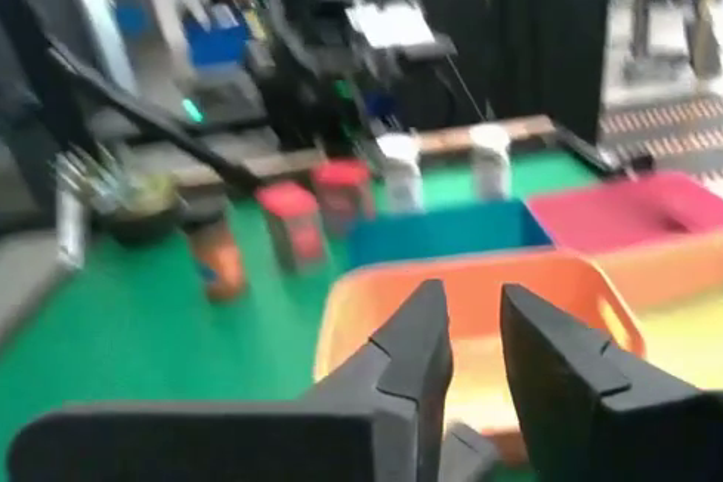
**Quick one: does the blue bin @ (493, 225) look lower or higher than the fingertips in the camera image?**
higher

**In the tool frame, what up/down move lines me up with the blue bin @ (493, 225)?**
down 137 mm

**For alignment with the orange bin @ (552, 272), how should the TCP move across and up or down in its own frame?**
right 90 mm; down 123 mm

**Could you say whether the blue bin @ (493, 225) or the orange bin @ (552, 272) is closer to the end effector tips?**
orange bin

